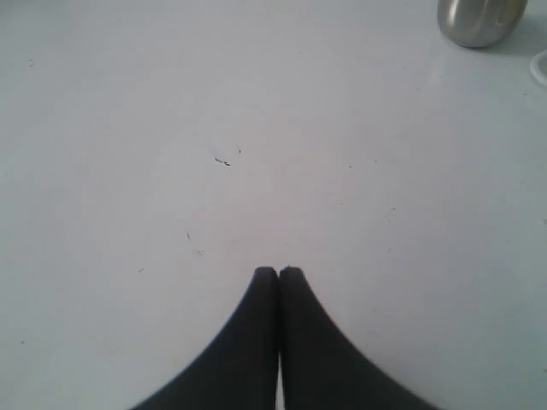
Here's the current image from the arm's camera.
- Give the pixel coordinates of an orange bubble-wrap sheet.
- No orange bubble-wrap sheet in this image.
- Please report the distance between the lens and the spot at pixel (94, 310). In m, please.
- About 0.239 metres.
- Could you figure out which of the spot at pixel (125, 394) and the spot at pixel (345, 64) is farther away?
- The spot at pixel (345, 64).
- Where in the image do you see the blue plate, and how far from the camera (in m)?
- Blue plate not found.
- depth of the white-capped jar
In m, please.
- Not in frame.
